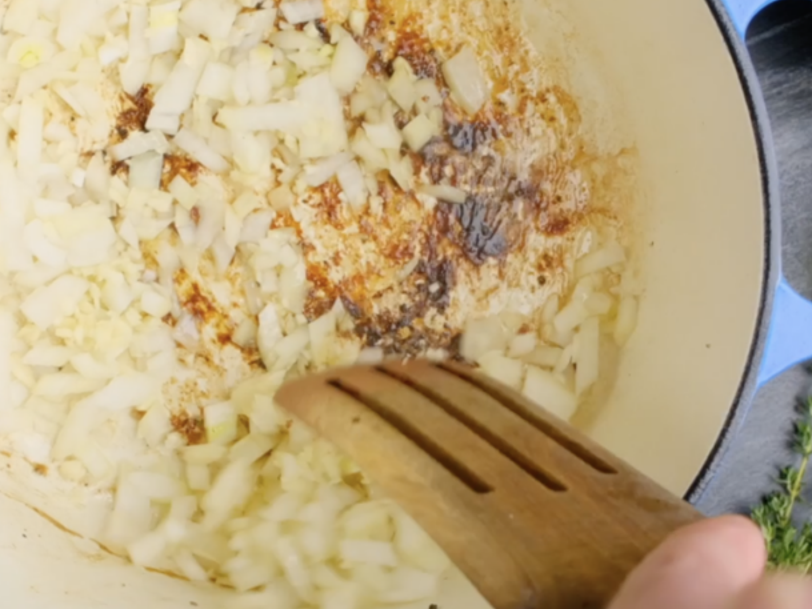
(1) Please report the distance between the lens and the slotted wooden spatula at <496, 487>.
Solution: The camera is 36.3 centimetres from the slotted wooden spatula at <496, 487>.
